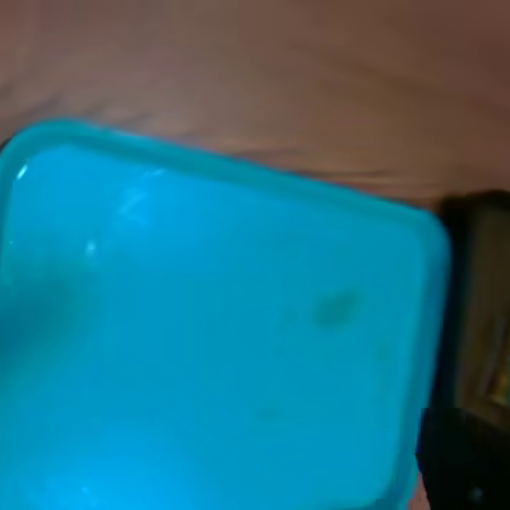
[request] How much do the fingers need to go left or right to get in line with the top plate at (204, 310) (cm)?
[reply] 0.6 cm right, more or less.
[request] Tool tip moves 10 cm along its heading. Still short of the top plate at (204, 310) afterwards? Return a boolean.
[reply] true
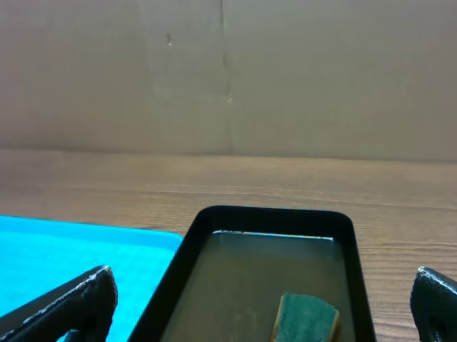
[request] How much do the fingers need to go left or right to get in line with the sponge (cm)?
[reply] 3.7 cm right, more or less.
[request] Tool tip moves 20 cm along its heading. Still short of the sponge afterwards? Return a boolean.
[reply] false
